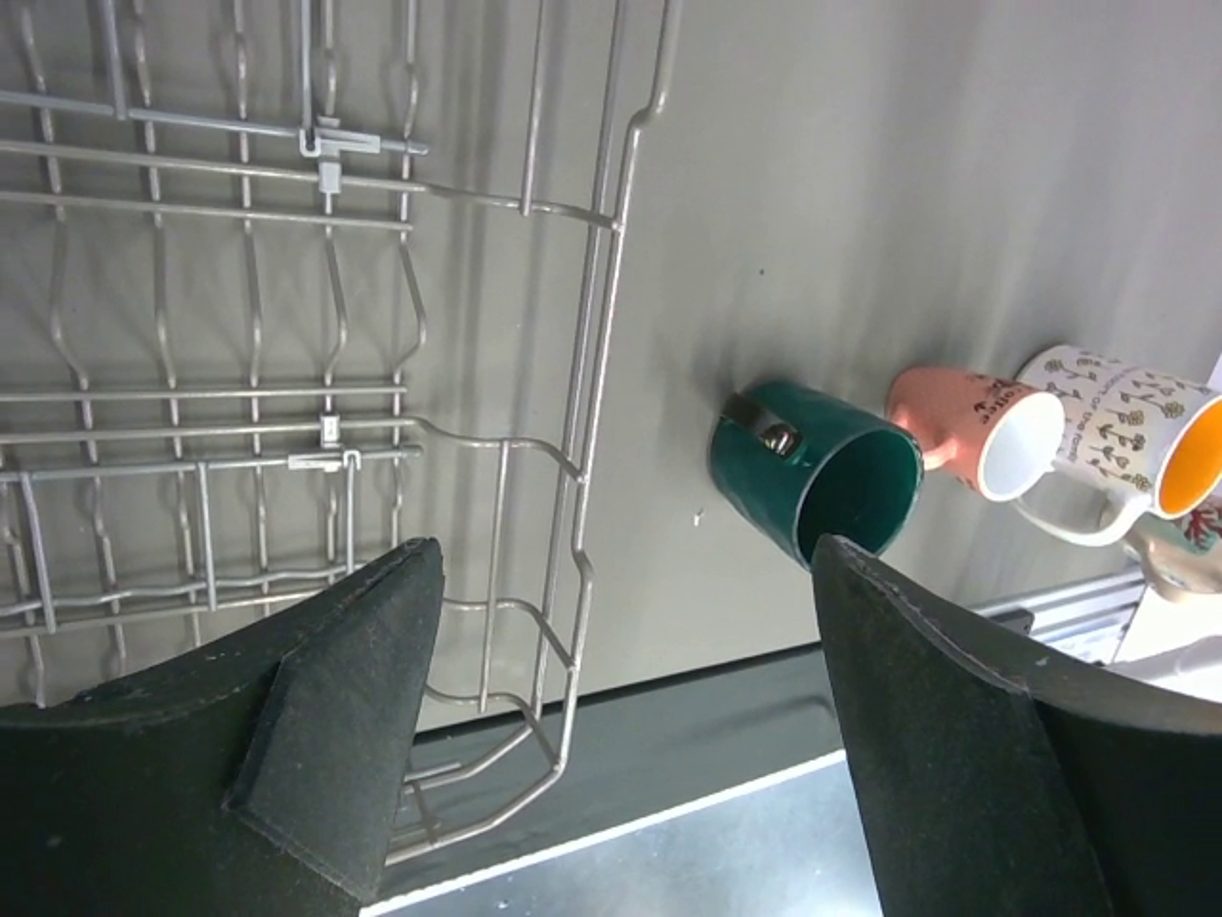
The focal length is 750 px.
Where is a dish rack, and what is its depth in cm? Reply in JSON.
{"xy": [159, 463], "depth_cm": 29.9}
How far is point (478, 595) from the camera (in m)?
0.404
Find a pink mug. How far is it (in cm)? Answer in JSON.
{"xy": [986, 428], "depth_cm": 41.6}
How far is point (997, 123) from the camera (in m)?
0.439
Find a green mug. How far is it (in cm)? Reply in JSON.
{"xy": [804, 463], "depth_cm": 36.9}
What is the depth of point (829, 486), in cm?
44.5
